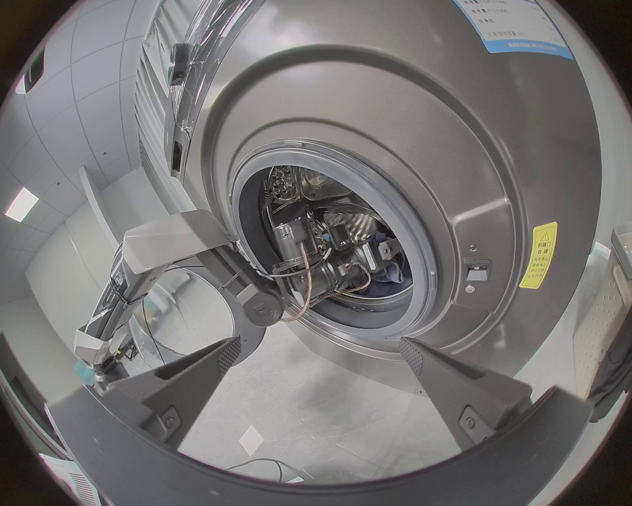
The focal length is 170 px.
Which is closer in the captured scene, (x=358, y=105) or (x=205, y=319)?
(x=358, y=105)

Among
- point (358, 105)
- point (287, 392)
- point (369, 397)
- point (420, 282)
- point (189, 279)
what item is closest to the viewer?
point (358, 105)

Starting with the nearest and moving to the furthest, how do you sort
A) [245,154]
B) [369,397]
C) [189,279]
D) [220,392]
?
[245,154]
[189,279]
[369,397]
[220,392]

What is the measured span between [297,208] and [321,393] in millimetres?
623

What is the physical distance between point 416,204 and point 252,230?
0.915ft

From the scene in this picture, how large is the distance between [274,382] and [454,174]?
2.615ft

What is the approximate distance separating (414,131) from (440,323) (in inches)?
7.38

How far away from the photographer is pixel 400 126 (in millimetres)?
81

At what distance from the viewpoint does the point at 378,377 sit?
15.39 inches

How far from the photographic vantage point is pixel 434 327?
166mm

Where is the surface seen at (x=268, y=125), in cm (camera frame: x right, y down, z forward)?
(-4.4, -11.7, 13.1)

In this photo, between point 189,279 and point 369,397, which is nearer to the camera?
point 189,279

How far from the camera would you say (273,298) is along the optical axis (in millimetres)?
228

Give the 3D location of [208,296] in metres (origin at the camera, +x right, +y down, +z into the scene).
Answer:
(-0.250, 0.103, 0.347)

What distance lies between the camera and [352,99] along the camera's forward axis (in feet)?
0.276

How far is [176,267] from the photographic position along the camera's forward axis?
305mm

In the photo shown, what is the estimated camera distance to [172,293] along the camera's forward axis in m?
0.323

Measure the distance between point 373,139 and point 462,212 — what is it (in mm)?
76

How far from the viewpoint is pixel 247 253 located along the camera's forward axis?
1.126 ft

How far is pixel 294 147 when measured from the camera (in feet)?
0.425

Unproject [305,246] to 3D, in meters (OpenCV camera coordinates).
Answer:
(-0.015, -0.008, 0.228)

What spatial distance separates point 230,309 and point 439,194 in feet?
1.413
